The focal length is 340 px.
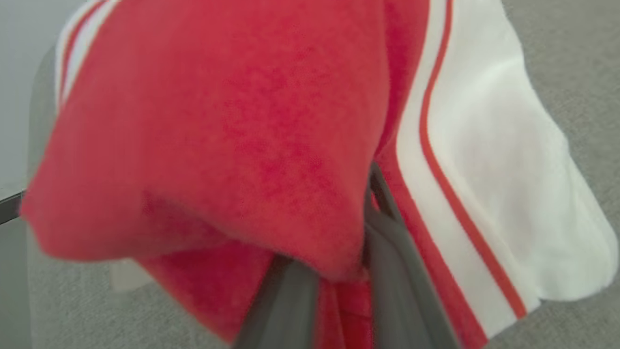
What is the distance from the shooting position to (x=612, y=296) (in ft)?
0.42

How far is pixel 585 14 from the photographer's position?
19.5cm

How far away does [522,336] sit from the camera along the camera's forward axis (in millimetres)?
129

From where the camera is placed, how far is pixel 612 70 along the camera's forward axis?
17.4 cm

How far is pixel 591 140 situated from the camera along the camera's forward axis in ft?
0.52

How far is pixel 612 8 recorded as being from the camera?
0.637 feet

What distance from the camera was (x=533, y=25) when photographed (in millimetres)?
195

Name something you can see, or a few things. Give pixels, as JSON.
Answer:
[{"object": "striped garment", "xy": [217, 119]}]

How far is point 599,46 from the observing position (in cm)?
18.2
